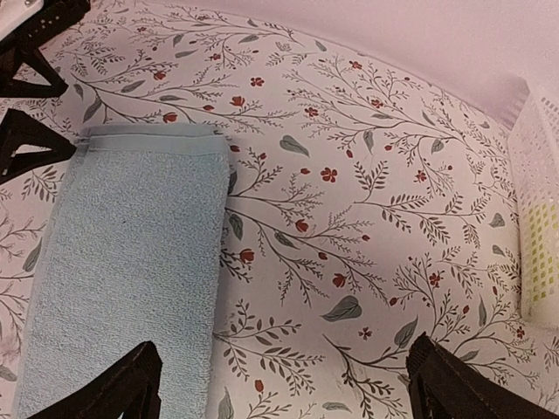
Seen from the camera, of the surface at 319,273 and the surface at 282,140 the further one is the surface at 282,140.
The camera sees the surface at 377,396 at a depth of 19.6 centimeters.
The surface at 381,269 has a depth from the camera of 24.4 centimeters.
Measured point to point, the surface at 377,396 and the surface at 183,245 are 19.9 centimeters apart.
Between the surface at 183,245 and the surface at 496,165, the object deeper in the scene is the surface at 496,165.
